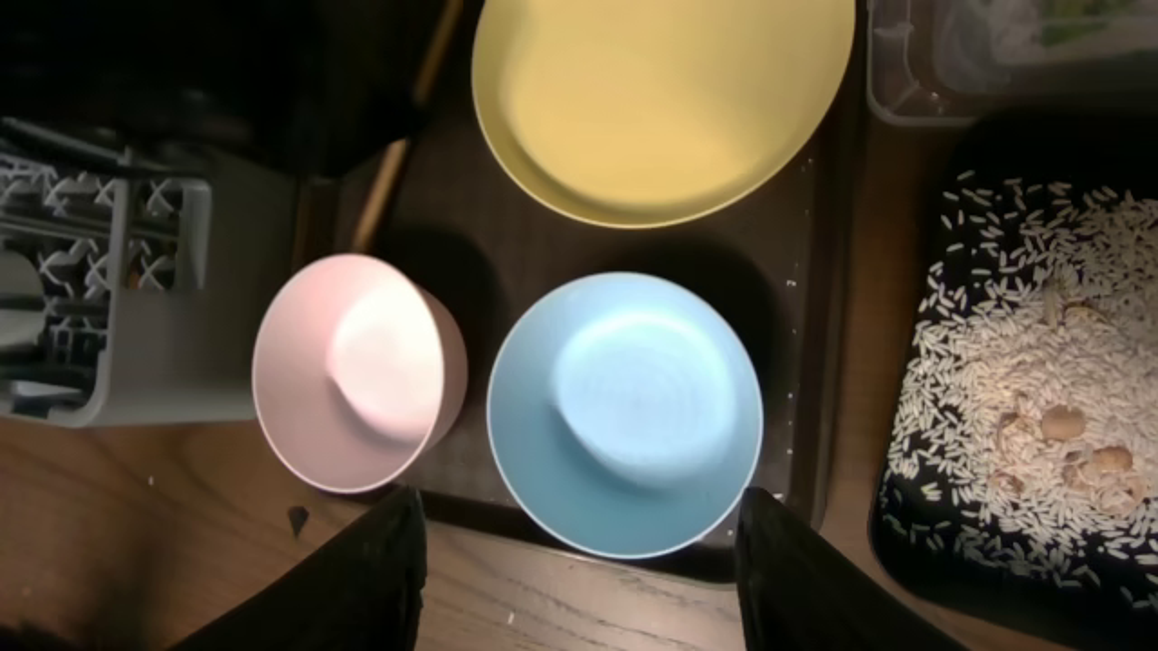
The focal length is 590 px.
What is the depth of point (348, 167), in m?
0.258
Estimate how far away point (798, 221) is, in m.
0.273
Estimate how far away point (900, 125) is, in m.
0.261
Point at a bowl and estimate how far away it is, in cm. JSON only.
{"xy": [625, 409], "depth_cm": 29.2}
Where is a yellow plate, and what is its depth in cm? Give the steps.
Pixel: (654, 100)
Edge pixels: (478, 113), (824, 113)
Size in pixels = 824 - 478 = 346 px
True size ≈ 17.1 cm
Distance = focal length * true size / size in pixels = 590 * 17.1 / 346 = 29.2 cm
